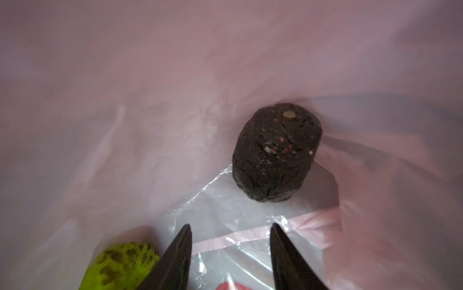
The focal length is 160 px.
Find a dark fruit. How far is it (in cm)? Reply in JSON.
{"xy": [276, 153], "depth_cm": 10.3}
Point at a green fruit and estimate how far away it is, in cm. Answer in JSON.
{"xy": [120, 263], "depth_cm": 14.3}
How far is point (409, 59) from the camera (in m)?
0.127
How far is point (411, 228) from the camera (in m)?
0.118
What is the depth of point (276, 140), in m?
0.105
